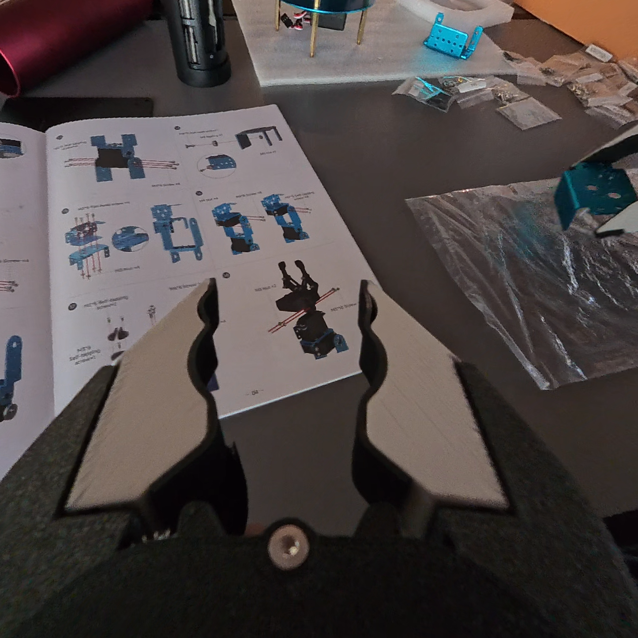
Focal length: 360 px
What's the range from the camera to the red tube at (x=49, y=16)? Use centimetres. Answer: 30.1cm
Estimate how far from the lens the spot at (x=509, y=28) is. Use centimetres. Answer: 50.4cm
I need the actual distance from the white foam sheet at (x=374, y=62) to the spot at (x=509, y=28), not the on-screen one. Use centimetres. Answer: 24.4cm
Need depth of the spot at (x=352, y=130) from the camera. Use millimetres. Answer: 344mm
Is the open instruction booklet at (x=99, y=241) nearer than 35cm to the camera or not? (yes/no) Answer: Yes
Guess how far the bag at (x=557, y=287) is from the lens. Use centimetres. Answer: 27.2cm
